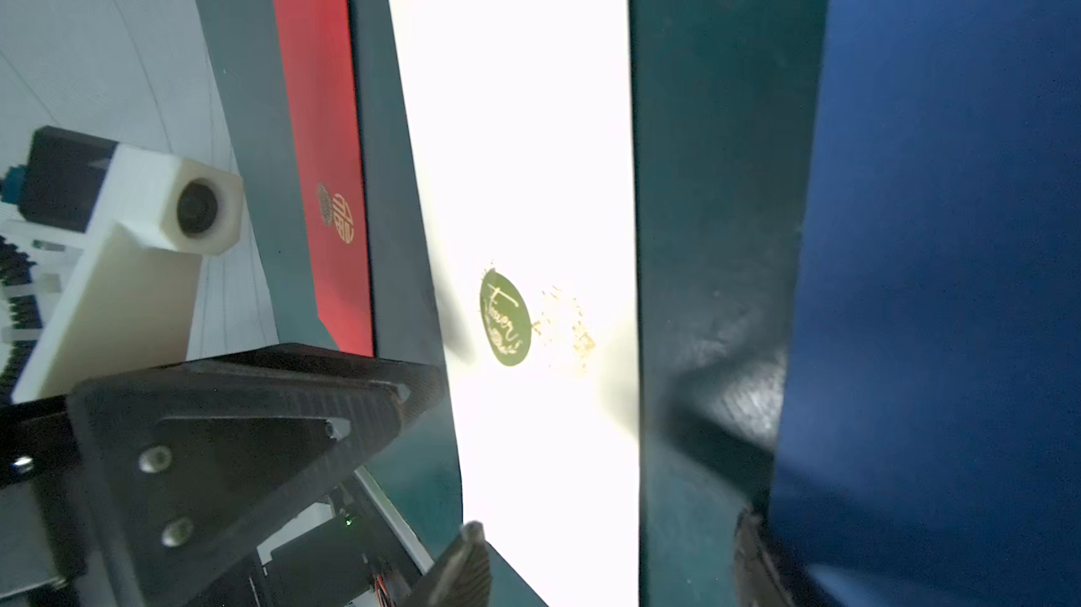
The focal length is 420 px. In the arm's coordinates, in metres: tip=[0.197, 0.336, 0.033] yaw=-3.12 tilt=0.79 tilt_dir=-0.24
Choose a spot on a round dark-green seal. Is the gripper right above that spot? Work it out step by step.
Round dark-green seal: pixel (501, 303)
Where the gripper would land: (664, 499)
Offset right in the picture ≈ -0.067 m
Offset up in the picture ≈ 0.036 m
Picture right, in the arm's axes = (cos(yaw), sin(yaw)) = (cos(-3.12), sin(-3.12)) = (-1.000, -0.022)
Picture up, in the arm's axes = (-sin(yaw), cos(yaw)) = (0.022, -1.000)
Move = offset right · picture right + offset up · picture up = -0.067 · (-1.000, -0.022) + 0.036 · (0.022, -1.000) = (0.068, -0.035) m
Goal = tip + move = (0.197, 0.336) + (0.068, -0.035) = (0.265, 0.301) m
Distance to move = √(0.068² + (-0.035)²) = 0.076 m
Lined up (within 0.02 m)? 0.076 ≥ 0.02, so no
